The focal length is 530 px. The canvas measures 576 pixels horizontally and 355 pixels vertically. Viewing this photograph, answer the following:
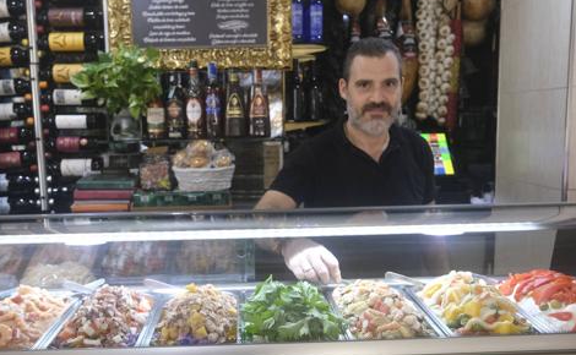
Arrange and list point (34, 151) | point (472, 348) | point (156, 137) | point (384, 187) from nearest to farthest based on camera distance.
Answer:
point (472, 348)
point (384, 187)
point (156, 137)
point (34, 151)

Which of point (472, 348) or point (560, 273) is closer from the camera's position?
point (472, 348)

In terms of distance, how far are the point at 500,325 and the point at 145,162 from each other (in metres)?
2.10

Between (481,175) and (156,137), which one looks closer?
(156,137)

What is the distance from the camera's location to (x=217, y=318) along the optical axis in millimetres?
1434

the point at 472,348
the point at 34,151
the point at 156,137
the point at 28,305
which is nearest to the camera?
the point at 472,348

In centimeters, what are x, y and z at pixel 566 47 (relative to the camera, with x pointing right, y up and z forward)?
(144, 67, 285)

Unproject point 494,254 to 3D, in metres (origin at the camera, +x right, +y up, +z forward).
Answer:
(0.66, -0.25, 1.75)

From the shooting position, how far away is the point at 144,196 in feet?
9.54

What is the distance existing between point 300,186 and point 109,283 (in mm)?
965

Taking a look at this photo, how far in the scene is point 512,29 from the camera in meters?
3.42

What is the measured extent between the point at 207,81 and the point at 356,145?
3.95ft

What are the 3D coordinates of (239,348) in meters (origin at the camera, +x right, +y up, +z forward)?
(-0.10, -0.35, 1.10)

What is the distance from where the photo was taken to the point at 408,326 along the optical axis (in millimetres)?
1424

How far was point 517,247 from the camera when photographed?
5.69ft

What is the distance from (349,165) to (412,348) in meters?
1.30

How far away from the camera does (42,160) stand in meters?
3.64

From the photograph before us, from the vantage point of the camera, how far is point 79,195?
293cm

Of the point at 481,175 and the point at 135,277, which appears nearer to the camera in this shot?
the point at 135,277

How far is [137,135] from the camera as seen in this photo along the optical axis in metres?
3.06

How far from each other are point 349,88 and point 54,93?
7.43 feet

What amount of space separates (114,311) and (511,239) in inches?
46.9

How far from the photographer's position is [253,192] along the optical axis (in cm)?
318
